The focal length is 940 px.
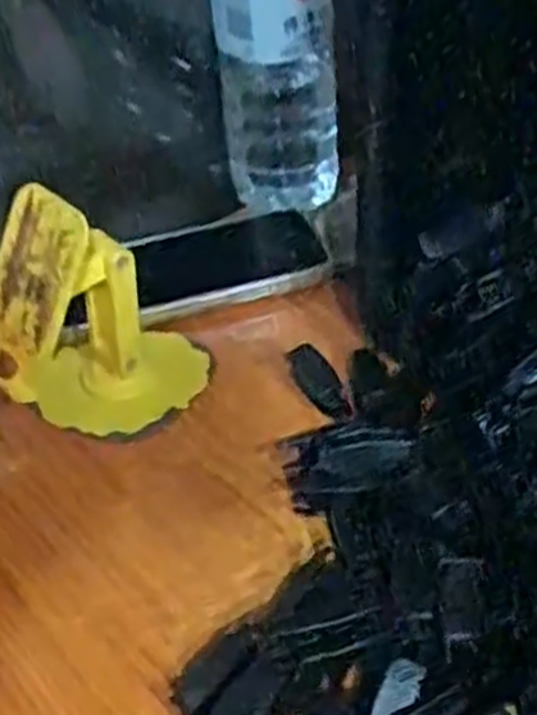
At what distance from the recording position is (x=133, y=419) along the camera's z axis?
489 mm

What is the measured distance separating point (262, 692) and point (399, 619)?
0.060 meters

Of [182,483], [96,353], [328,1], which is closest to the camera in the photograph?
[182,483]

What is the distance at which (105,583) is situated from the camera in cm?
42.0

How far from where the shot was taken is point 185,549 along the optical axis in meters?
0.428

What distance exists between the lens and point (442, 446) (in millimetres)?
409

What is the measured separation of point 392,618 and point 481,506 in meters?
0.059

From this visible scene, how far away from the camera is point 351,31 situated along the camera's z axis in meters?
0.594

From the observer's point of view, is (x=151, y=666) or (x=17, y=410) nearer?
(x=151, y=666)

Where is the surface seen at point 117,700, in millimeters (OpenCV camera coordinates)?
(-62, 138, 363)

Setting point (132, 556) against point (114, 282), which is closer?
point (132, 556)

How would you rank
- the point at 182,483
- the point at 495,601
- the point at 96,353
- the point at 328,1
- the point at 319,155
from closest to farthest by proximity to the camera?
the point at 495,601
the point at 182,483
the point at 96,353
the point at 328,1
the point at 319,155

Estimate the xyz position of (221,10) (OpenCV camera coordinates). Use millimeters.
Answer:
(-27, -195, 588)

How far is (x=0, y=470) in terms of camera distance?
1.569ft

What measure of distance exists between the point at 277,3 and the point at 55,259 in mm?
218

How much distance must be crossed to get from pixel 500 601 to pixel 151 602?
0.499ft

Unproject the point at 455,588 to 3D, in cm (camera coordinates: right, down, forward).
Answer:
(7.2, 8.9, 35.1)

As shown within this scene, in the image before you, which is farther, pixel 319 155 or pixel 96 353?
pixel 319 155

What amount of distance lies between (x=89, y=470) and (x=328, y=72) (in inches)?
11.57

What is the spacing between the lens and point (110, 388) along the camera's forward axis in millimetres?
501

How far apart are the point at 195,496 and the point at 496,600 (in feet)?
0.552

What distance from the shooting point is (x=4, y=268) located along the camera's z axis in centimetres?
46.8

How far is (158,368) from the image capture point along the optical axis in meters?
0.512
